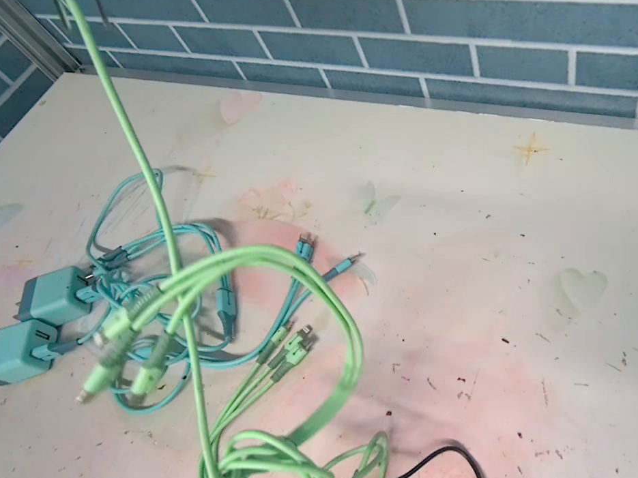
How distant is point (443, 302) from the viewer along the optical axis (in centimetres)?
34.3

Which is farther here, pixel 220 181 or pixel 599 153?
pixel 220 181

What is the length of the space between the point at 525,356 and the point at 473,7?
283mm

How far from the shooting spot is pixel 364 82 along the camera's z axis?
54.0 cm

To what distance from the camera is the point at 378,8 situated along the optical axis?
1.484ft

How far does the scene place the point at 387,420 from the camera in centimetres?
31.5

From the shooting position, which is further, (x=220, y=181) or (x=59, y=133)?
(x=59, y=133)

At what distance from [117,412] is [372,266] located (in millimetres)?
230

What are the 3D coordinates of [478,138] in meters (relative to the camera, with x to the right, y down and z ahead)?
(0.149, -0.088, 0.414)

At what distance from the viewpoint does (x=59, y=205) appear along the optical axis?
60.6 centimetres

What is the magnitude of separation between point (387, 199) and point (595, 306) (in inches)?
7.92

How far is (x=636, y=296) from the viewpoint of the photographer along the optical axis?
27.8 centimetres

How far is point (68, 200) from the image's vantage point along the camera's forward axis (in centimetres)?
60.6

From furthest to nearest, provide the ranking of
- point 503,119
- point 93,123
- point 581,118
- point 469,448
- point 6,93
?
point 6,93 → point 93,123 → point 503,119 → point 581,118 → point 469,448

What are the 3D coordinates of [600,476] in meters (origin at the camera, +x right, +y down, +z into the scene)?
(0.166, 0.134, 0.235)

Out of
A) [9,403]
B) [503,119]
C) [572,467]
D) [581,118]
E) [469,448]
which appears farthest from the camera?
[9,403]

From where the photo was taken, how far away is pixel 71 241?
56.5cm

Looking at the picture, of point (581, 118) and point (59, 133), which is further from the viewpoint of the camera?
point (59, 133)

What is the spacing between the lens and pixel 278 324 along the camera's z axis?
39.2 cm

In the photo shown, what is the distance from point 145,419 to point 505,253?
1.010 feet

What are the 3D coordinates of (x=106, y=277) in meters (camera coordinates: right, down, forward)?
(-0.181, 0.036, 0.493)

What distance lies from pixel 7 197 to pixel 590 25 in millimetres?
642

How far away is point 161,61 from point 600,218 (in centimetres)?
60.3
